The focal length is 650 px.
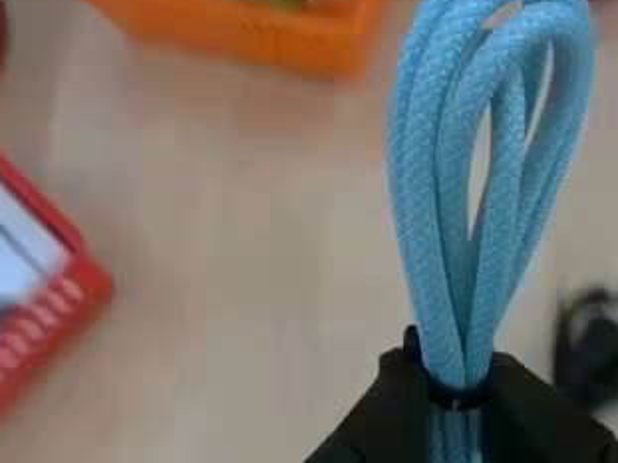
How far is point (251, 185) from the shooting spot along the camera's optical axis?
292 millimetres

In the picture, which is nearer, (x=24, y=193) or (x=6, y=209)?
(x=24, y=193)

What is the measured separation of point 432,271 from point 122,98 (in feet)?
0.886

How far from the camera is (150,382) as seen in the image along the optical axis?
270 mm

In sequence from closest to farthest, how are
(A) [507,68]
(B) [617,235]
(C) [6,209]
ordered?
(A) [507,68]
(B) [617,235]
(C) [6,209]

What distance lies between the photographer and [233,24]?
0.273 metres

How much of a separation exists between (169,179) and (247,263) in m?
0.057

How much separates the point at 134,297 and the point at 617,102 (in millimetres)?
224

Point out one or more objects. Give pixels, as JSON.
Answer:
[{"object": "looped light-blue cable", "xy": [485, 165]}]

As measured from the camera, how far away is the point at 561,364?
233 millimetres

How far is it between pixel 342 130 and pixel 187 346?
116 mm

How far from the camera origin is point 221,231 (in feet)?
0.942

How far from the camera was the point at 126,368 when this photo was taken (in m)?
0.275

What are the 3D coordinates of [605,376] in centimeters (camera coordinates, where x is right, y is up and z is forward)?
(10.8, -5.3, 22.3)

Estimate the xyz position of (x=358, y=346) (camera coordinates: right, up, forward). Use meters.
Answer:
(0.020, -0.046, 0.256)

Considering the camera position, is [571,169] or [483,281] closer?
[483,281]

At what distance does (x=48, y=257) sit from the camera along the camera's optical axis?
278 millimetres

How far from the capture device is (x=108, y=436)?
26.6cm
